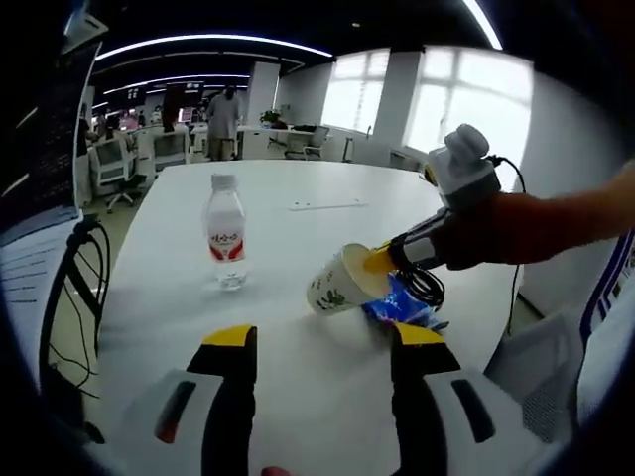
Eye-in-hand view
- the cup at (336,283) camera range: 21.2 cm
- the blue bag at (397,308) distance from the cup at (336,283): 13.5 cm
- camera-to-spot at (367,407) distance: 17.7 cm
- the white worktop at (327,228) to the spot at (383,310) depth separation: 22.6 cm
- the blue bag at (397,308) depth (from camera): 28.6 cm
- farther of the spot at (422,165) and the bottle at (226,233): the spot at (422,165)
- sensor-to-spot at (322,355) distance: 23.4 cm
